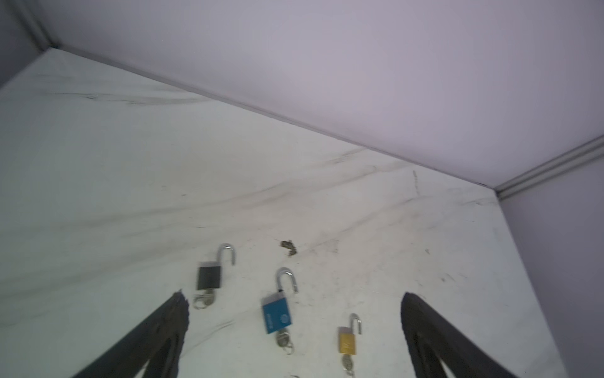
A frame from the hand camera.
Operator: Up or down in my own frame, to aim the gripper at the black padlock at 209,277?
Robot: Down.
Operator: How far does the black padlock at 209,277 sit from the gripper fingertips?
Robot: 25.8 cm.
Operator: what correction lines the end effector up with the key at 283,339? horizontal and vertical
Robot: 1.6 cm left / 22.9 cm down.
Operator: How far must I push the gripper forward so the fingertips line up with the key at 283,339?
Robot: 11.8 cm.
